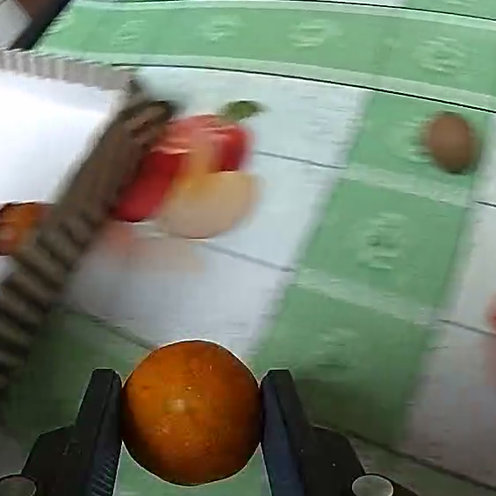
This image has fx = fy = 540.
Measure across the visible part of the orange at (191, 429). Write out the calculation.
Real span ≈ 3.2 cm
Endpoints: (191, 341), (191, 485)
Span in pixels = 485 - 341 = 144 px
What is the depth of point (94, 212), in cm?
24.2
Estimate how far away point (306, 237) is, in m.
0.204
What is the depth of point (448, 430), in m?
0.149
